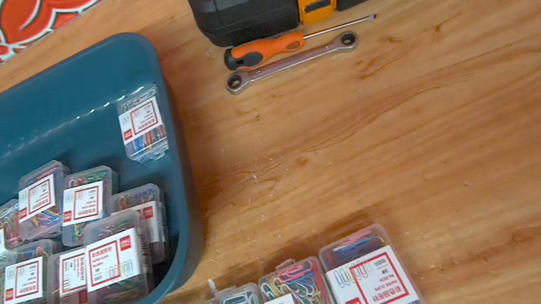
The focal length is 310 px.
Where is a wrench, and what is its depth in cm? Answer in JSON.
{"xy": [344, 42], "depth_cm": 31.4}
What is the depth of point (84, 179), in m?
0.33
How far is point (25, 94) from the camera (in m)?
0.35
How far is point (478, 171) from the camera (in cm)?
24.3
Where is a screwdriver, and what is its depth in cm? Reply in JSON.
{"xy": [254, 52], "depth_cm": 32.2}
